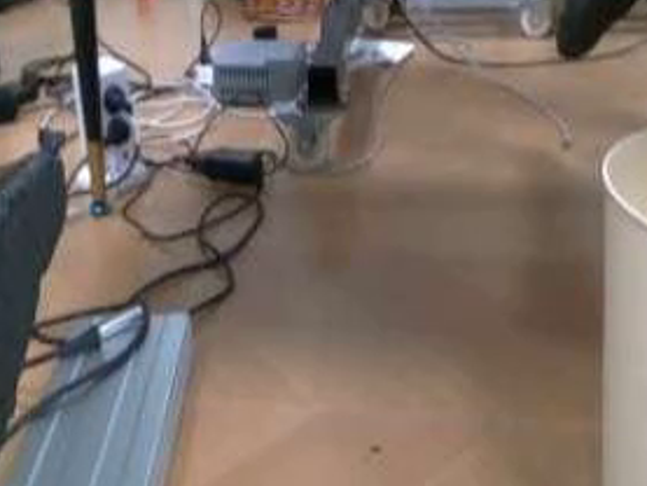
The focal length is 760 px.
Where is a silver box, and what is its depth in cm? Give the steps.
Pixel: (92, 466)
Edge pixels: (32, 425), (171, 456)
Size in pixels = √((171 − 32)² + (456 − 425)²) = 142 px
Actual size ≈ 14.1 cm
Distance = focal length × actual size ÷ size in pixels = 760 × 14.1 ÷ 142 = 75.5 cm
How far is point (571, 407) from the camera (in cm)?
79.4
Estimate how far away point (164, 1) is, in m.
2.497
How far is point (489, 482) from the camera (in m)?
0.714
